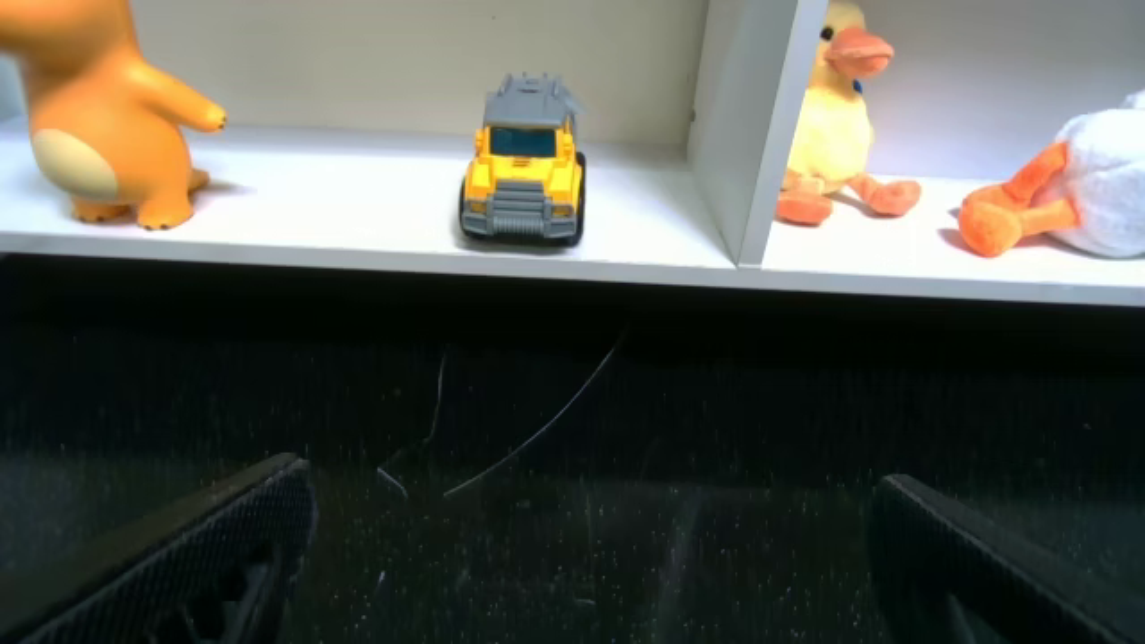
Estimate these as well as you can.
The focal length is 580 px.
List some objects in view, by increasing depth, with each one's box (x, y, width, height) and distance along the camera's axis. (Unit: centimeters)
1. yellow toy truck: [460, 75, 125, 172]; 26.8 cm
2. orange dinosaur figure: [0, 0, 227, 229]; 27.1 cm
3. white plush toy: [959, 91, 186, 167]; 30.0 cm
4. yellow duck plush: [776, 2, 145, 223]; 33.8 cm

